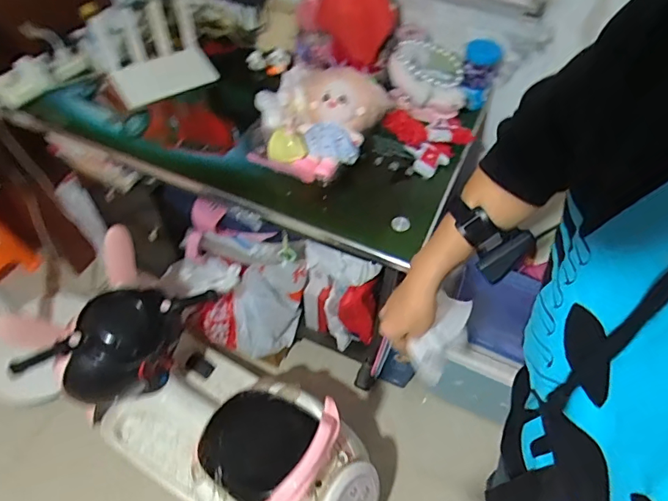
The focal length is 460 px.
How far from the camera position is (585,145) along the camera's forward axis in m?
0.486

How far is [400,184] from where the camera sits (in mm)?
944

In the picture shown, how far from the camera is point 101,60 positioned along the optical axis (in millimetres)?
1013

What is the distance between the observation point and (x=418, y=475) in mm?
1215

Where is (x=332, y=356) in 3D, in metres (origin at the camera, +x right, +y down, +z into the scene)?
(-0.006, 0.329, 1.428)

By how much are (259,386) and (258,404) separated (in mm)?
61

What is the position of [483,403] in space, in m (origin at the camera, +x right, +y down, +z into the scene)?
(0.390, 0.400, 1.203)

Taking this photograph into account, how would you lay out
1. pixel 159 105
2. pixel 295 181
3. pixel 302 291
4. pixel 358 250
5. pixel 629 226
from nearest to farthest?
pixel 629 226, pixel 358 250, pixel 295 181, pixel 159 105, pixel 302 291

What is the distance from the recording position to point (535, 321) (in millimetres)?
308

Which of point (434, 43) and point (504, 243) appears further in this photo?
point (434, 43)

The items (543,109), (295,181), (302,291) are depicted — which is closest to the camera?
(543,109)

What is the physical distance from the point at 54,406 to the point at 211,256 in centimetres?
58.0

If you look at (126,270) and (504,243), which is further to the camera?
(126,270)

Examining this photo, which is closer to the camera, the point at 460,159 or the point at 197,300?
the point at 460,159

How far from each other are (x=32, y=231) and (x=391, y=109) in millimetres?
1073

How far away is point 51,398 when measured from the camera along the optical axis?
124.9 cm

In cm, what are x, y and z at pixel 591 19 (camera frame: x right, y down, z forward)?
(47.6, -42.7, 85.2)

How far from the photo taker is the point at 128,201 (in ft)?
4.913

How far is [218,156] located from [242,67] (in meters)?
0.298

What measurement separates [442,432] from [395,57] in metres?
0.978

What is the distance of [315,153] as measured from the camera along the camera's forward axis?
32.70 inches

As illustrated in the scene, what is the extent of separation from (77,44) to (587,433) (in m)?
1.154

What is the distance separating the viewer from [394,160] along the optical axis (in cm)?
90.3
